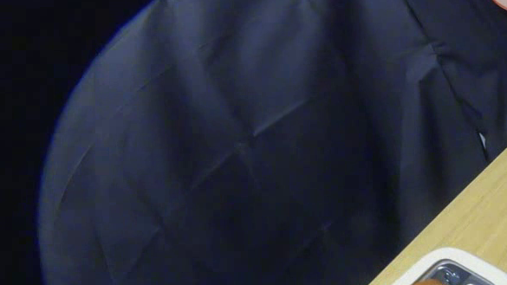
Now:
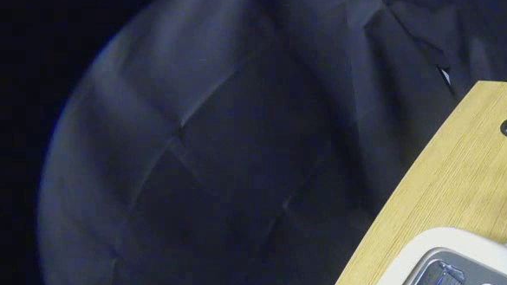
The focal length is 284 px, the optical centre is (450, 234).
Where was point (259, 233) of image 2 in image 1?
[294, 245]
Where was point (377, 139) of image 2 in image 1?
[414, 186]
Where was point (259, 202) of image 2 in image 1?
[302, 219]
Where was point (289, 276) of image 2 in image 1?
out of view
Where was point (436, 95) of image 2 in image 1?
[470, 155]
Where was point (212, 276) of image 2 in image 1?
[241, 272]
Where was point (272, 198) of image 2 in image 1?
[314, 219]
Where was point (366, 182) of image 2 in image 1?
[397, 222]
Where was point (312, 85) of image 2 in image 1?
[368, 128]
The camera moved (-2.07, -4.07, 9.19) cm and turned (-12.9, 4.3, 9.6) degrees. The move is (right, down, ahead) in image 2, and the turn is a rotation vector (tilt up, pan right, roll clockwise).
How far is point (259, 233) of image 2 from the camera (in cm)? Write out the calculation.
In image 1: (294, 245)
Lens distortion: too large to triangulate
Depth by eye ≈ 59.8 cm
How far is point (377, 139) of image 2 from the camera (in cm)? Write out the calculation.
In image 1: (414, 186)
Lens distortion: too large to triangulate
Depth by eye ≈ 75.4 cm
